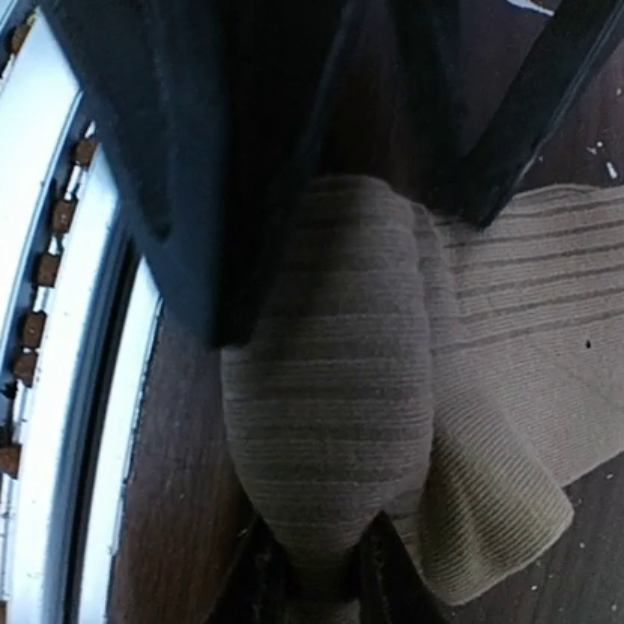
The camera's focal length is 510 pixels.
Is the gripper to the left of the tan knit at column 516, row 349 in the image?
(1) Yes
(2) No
1
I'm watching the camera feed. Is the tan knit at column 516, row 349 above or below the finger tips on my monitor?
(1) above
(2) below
1
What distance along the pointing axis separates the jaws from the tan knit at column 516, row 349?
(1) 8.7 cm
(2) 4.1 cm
2
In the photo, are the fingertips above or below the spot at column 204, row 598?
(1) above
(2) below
1
